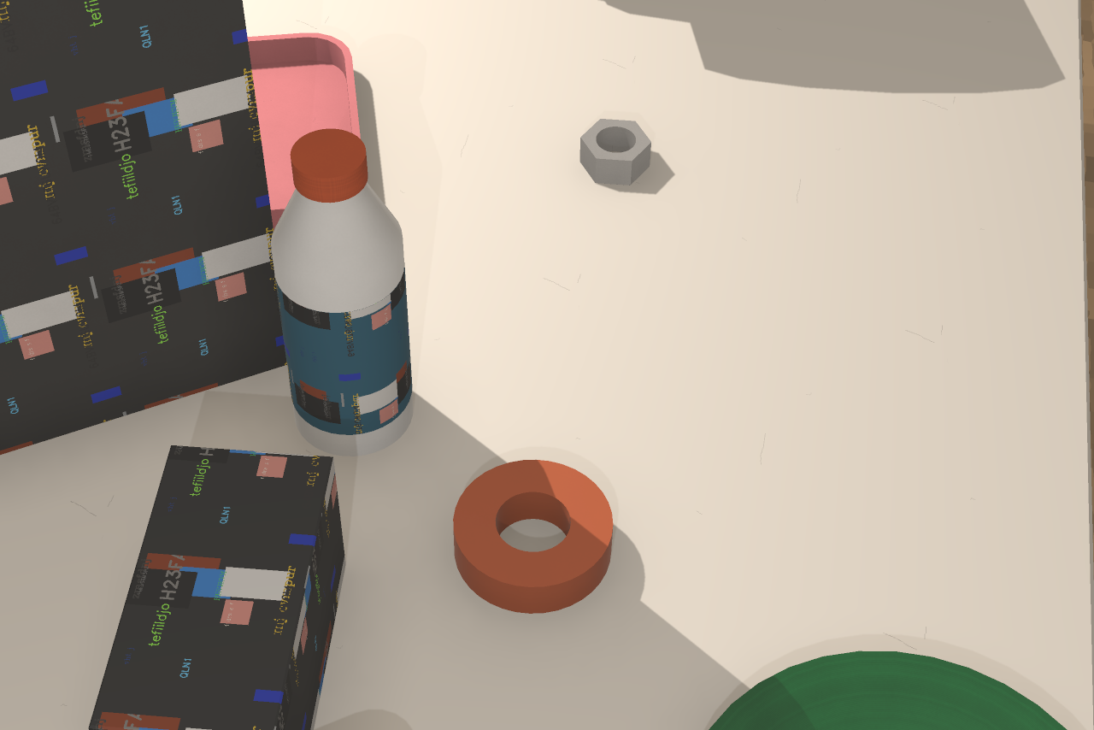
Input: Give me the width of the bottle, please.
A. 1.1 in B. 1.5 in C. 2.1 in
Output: C. 2.1 in
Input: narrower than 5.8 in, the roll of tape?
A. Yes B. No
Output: A. Yes
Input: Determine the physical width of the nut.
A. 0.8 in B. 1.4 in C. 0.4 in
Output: B. 1.4 in
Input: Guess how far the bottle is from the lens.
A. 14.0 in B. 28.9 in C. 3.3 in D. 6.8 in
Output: B. 28.9 in
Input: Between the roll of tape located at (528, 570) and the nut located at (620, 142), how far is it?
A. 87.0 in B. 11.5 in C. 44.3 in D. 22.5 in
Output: B. 11.5 in
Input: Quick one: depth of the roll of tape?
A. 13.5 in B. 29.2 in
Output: B. 29.2 in
